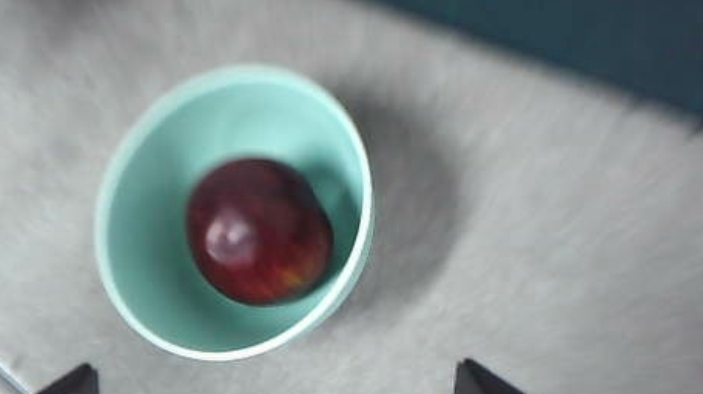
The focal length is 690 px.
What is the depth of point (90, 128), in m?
0.39
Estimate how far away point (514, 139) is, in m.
0.29
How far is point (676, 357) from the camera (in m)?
0.25
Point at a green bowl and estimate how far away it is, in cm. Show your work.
Position in the image: (238, 111)
Endpoints: (233, 66), (233, 359)
Span in the image = 359 - 66 = 293 px
True span: about 12.7 cm
Distance from the camera = focal length * true span / span in the image = 690 * 12.7 / 293 = 29.9 cm
